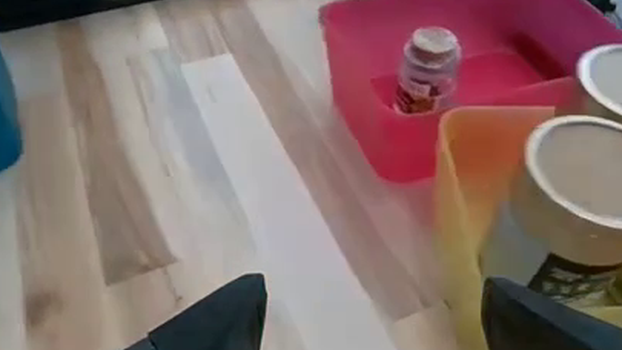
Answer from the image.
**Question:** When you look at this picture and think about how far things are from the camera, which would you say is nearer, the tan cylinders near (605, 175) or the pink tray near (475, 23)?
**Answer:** the tan cylinders

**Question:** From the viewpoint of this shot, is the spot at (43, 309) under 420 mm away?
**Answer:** yes

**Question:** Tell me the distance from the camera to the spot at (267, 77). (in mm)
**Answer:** approximately 410 mm

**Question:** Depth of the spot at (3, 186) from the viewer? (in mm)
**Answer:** approximately 335 mm

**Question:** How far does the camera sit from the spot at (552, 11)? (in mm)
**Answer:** approximately 381 mm

